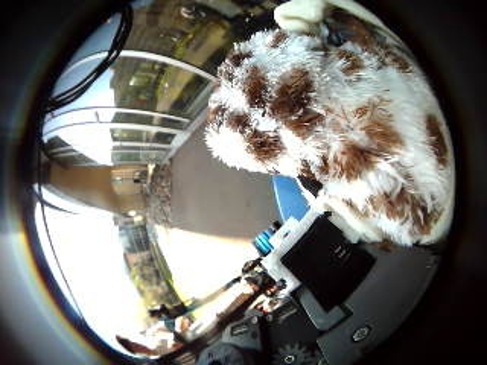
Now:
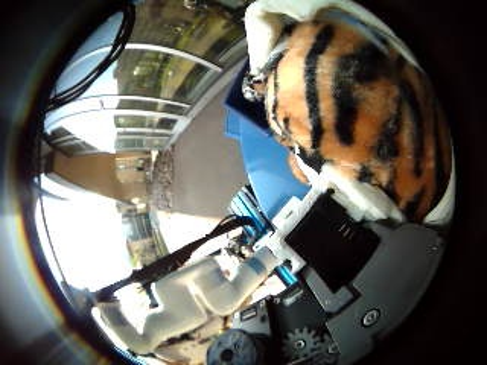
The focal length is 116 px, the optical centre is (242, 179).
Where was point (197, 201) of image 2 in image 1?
[198, 218]
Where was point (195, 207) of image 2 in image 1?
[196, 224]
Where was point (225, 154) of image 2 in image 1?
[229, 172]
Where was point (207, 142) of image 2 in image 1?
[208, 158]
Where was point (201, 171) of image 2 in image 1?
[202, 187]
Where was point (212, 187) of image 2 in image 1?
[215, 205]
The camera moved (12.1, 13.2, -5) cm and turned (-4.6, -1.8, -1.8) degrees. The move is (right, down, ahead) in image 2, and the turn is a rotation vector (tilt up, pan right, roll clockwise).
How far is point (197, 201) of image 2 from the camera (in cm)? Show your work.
Same point in image 1: (198, 218)
Lens distortion: small
With the camera's turn undone = (198, 218) rotated by (4.6, 1.8, 1.8) degrees = (202, 206)
Shift in x = 202 - 197 = 5 px, too small to triangulate
Depth by eye ≈ 252.5 cm
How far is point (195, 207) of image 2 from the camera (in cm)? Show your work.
Same point in image 1: (196, 224)
Lens distortion: small
With the camera's turn undone = (196, 224) rotated by (4.6, 1.8, 1.8) degrees = (200, 212)
Shift in x = 200 - 195 = 5 px, too small to triangulate
Depth by eye ≈ 260.8 cm
